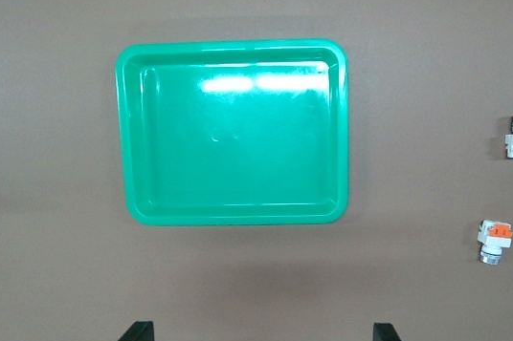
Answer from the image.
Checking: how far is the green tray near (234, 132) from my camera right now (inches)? Roughly 22.2in.
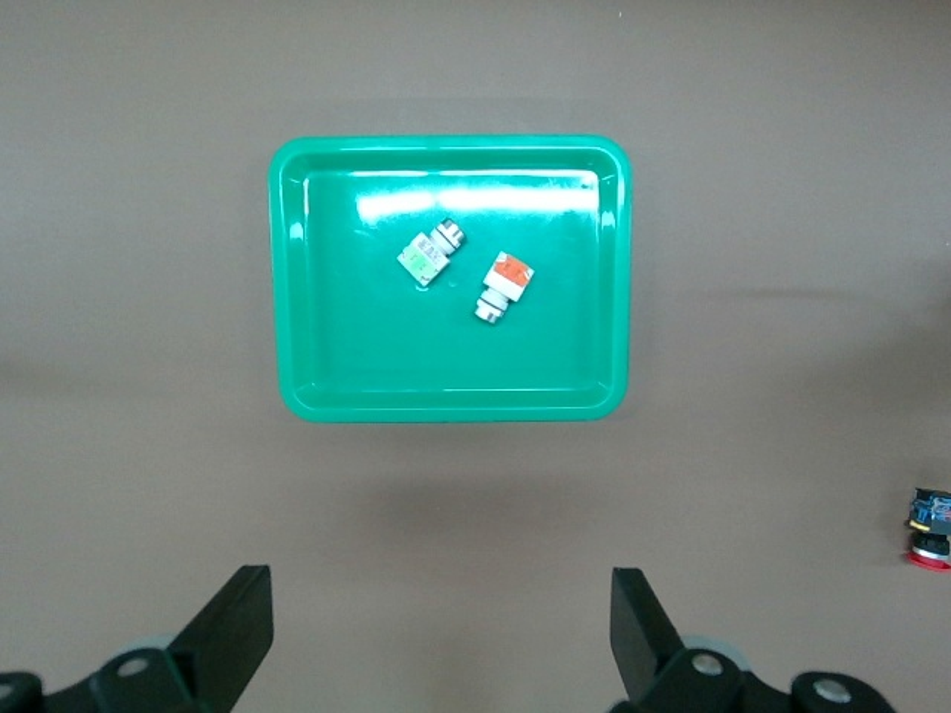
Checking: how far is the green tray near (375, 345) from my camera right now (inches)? Roughly 22.5in.
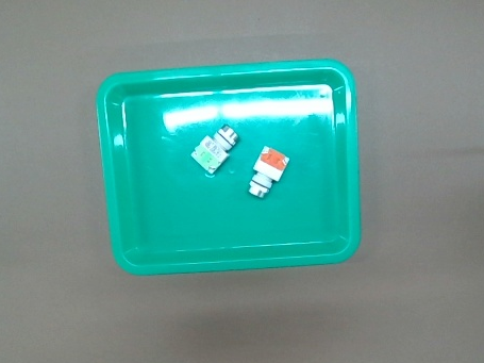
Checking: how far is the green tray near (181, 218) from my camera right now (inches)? Roughly 22.5in.
